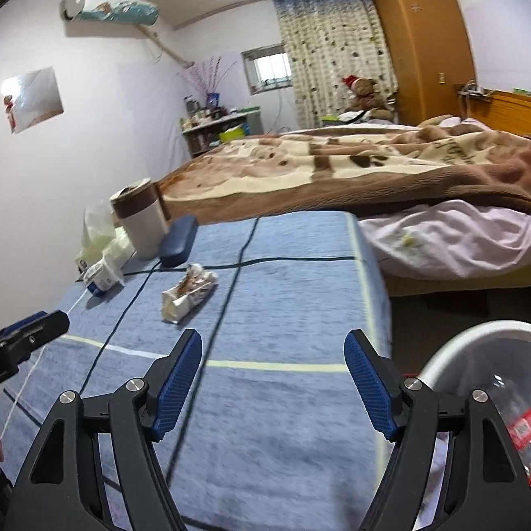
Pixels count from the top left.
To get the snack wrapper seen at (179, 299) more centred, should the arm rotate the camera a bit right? No
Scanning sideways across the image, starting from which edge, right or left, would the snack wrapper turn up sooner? Left
